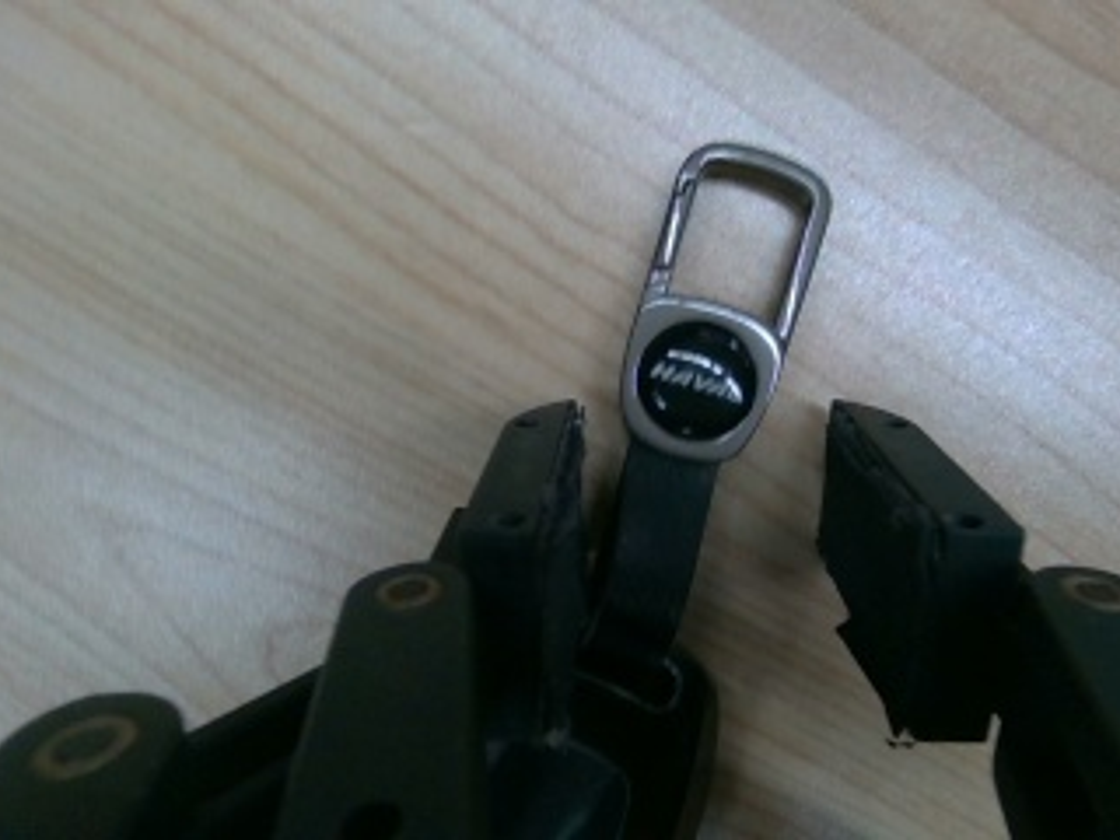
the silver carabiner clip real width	2 centimetres
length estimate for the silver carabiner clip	4 centimetres
